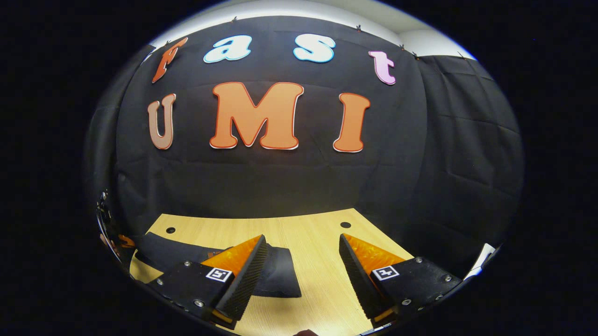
The point at [182, 122] is at a depth of 474 millimeters.
Looking through the camera, the point at [266, 116] is about 542 millimeters away.
The point at [269, 129] has a depth from the camera of 567 millimeters.
The range from the camera to the point at [253, 166] is 622 millimeters.
